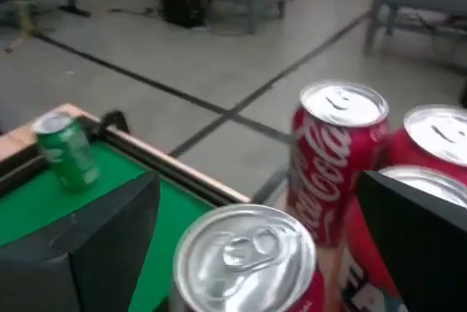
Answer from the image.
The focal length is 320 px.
<question>With view-space z negative in front of the camera, would the green can at column 63, row 140 or the red cola can at column 449, row 140 have a z of smaller magnitude? Answer the green can at column 63, row 140 or the red cola can at column 449, row 140.</question>
<answer>the red cola can</answer>
<question>Sweeping a sheet leftward across the whole view, which ends up covered last: the green can at column 63, row 140 or the Coca-Cola can at column 369, row 292?</question>
<answer>the green can</answer>
<question>With x set to the green can at column 63, row 140's center column, would img[:, x:] contain the Coca-Cola can at column 369, row 292's center?</question>
<answer>yes</answer>
<question>Measuring distance in pixels from the image's bottom edge, which of the green can at column 63, row 140 or the Coca-Cola can at column 369, row 292 is closer?</question>
<answer>the Coca-Cola can</answer>
